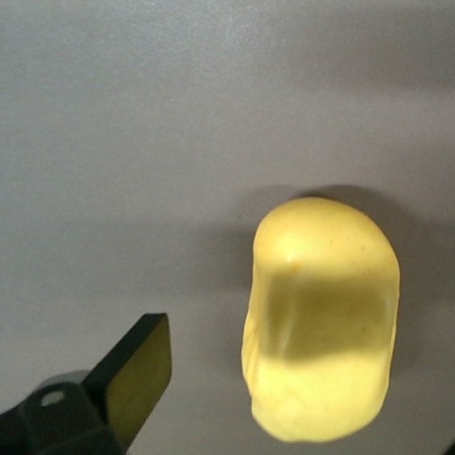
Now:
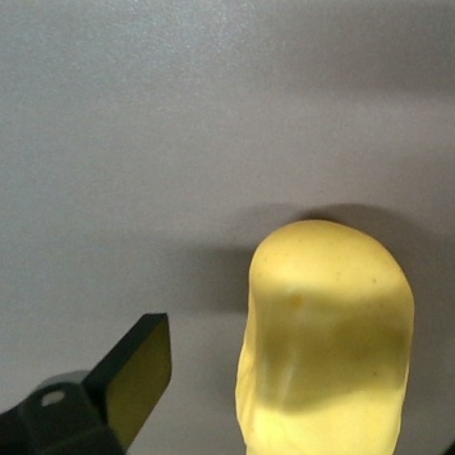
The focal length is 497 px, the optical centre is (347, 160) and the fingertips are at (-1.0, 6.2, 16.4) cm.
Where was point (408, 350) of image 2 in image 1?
[394, 313]
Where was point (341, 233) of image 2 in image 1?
[334, 208]
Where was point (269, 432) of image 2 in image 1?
[270, 382]
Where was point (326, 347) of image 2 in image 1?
[320, 308]
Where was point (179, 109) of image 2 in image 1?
[190, 100]
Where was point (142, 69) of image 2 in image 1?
[157, 65]
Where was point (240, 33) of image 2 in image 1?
[245, 33]
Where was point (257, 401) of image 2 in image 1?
[260, 356]
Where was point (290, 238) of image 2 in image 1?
[289, 212]
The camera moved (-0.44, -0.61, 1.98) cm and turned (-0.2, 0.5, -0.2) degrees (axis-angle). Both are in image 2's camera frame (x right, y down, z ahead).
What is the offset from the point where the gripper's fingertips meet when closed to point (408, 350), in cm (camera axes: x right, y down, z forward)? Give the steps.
Same point in image 1: (394, 313)
Lens distortion: small
Corrected for the turn = (394, 313) rotated by (0.2, -0.5, 0.2) degrees = (389, 311)
Shift in y = 311 - 350 = -39 px
Pixels from centre = 311 - 160 = 151 px
Depth = (focal length * move down - pixels from centre * move ahead) / shift = (497 * (-0.61) - 151 * 1.98) / (-39) = (-303.17 - 298.98) / (-39) = -602.15 / (-39) = 15.4 cm
Right of the camera = (x - centre x) * depth / focal length = (408 - 347) * 15.4 / 497 = 1.9 cm
Down from the camera = (y - centre y) * depth / focal length = (350 - 160) * 15.4 / 497 = 5.9 cm
From the fingertips = (right, down, depth) - fingertips = (1.9, 5.9, 15.4) - (-1.0, 6.2, 16.4) = (2.9, -0.3, -1.0) cm
Between the fingers? maybe
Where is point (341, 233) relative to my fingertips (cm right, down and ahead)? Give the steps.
Same point in image 1: (334, 208)
Lens distortion: small
Corrected for the turn = (334, 208) rotated by (0.2, -0.5, 0.2) degrees = (329, 206)
Shift in y = 206 - 233 = -27 px
Pixels from centre = 206 - 160 = 46 px
Depth = (focal length * move down - pixels from centre * move ahead) / shift = (497 * (-0.61) - 46 * 1.98) / (-27) = (-303.17 - 91.08) / (-27) = -394.25 / (-27) = 14.6 cm
Right of the camera = (x - centre x) * depth / focal length = (341 - 347) * 14.6 / 497 = -0.2 cm
Down from the camera = (y - centre y) * depth / focal length = (233 - 160) * 14.6 / 497 = 2.1 cm
From the fingertips = (right, down, depth) - fingertips = (-0.2, 2.1, 14.6) - (-1.0, 6.2, 16.4) = (0.8, -4.1, -1.8) cm
Between the fingers? no
